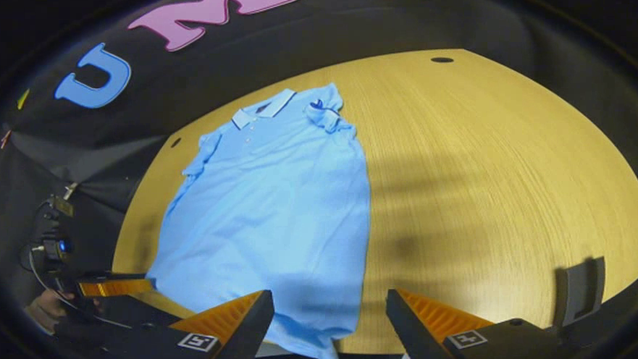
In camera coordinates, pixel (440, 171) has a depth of twenty-seven centimetres.
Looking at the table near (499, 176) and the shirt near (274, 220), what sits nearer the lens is the table.
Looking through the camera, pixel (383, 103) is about forty-one centimetres away.
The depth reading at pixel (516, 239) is seventeen centimetres.
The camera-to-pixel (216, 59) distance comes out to fifty-nine centimetres.
